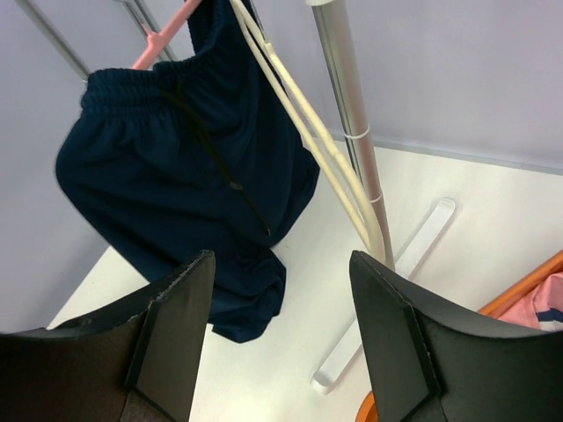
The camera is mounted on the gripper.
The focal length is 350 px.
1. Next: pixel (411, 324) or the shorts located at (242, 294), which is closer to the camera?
Pixel (411, 324) is nearer.
